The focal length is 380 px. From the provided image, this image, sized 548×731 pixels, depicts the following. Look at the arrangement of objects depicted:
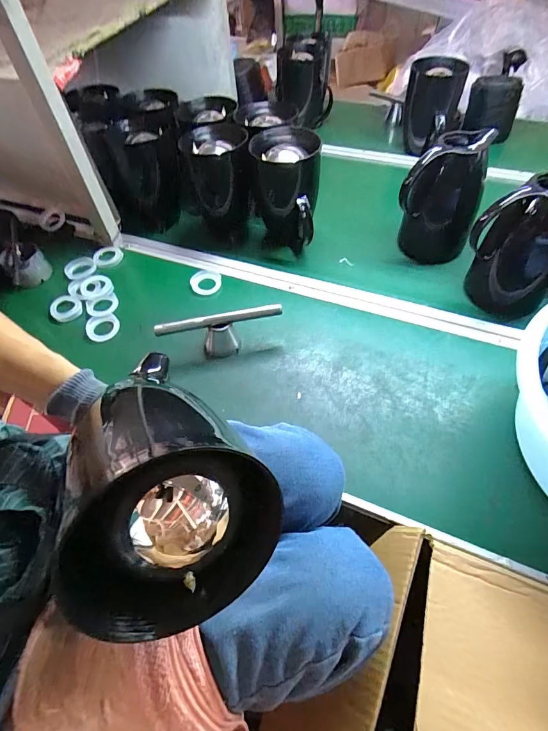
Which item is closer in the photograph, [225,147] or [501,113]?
[225,147]

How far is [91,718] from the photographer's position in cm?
29.7

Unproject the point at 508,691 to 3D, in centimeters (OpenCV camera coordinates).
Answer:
(20.7, 28.8, 33.1)

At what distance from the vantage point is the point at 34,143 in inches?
29.80

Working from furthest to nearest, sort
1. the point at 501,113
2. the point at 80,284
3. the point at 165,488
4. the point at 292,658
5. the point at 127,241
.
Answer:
the point at 501,113 → the point at 127,241 → the point at 80,284 → the point at 292,658 → the point at 165,488

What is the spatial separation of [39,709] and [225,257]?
689mm

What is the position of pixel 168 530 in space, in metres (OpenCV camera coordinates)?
(-0.069, 0.107, 0.244)

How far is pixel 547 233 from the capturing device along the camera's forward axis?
1.872 ft

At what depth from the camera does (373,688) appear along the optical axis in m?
0.342

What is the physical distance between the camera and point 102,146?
0.817m

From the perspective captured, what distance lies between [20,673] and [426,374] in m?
0.581

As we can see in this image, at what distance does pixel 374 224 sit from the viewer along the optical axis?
0.897 metres

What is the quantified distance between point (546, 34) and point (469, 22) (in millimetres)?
279

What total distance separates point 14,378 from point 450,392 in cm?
55.2

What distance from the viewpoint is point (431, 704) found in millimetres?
323

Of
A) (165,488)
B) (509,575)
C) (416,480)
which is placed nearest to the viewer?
(165,488)

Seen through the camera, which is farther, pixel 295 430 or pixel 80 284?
pixel 80 284

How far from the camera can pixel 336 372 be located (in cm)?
59.8

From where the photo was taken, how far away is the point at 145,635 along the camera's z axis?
226 millimetres

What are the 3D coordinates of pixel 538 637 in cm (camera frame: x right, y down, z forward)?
(25.3, 26.1, 35.9)

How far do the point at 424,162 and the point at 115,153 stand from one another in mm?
639

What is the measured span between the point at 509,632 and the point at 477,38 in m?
1.992

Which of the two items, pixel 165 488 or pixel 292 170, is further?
pixel 292 170
